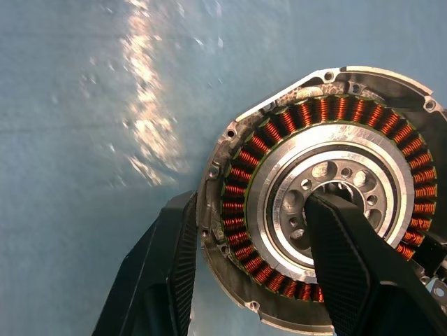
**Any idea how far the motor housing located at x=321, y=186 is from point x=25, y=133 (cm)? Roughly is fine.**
~12 cm

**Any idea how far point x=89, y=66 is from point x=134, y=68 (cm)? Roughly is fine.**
~2 cm

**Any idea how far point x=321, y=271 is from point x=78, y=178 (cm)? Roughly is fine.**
~10 cm

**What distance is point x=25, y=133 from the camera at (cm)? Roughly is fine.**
~11 cm

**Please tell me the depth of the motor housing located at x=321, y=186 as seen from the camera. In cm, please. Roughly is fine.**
~11 cm

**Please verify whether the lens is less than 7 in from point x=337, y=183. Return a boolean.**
True

